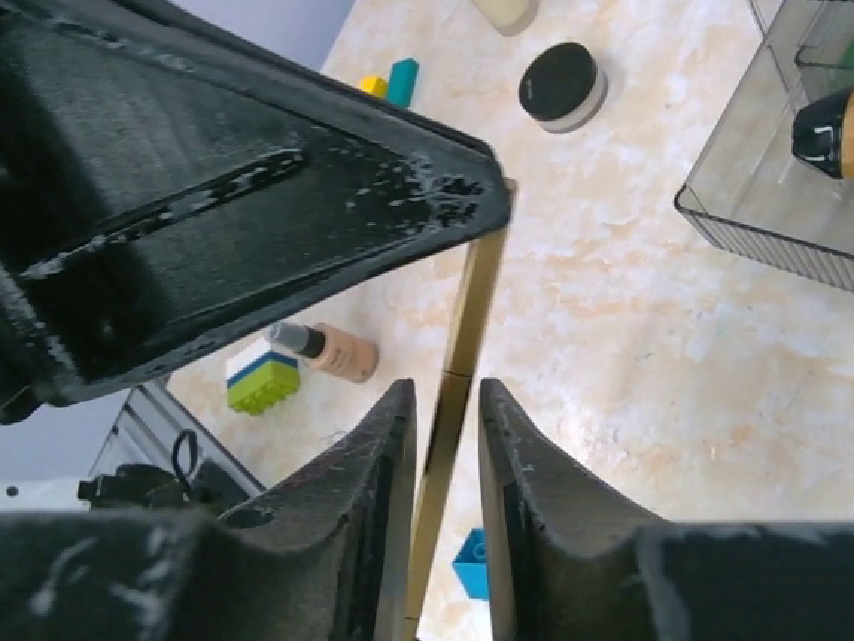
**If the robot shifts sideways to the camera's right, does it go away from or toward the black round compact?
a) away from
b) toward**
b)

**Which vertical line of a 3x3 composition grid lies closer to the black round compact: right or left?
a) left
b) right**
b)

